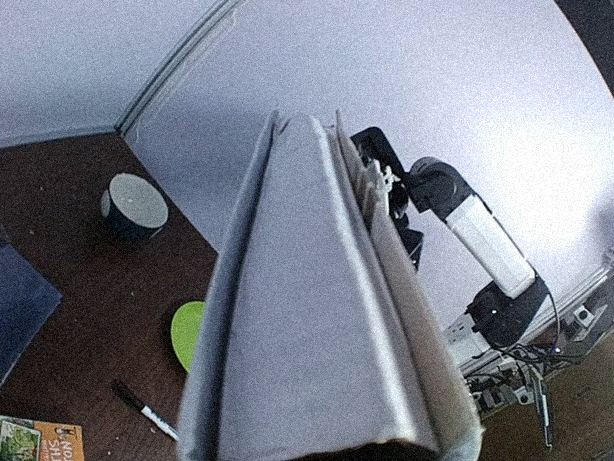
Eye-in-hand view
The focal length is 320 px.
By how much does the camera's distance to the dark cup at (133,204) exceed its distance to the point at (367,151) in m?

Around 0.091m.

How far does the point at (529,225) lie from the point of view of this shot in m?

Around 0.602m.

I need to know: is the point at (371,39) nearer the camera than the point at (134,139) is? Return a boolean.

True

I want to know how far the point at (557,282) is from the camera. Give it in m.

Around 0.629m.

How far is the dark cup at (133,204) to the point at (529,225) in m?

Around 0.766m.

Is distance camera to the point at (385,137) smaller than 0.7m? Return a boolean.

True

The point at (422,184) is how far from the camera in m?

Around 0.358m.

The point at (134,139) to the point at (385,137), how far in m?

Around 0.613m.

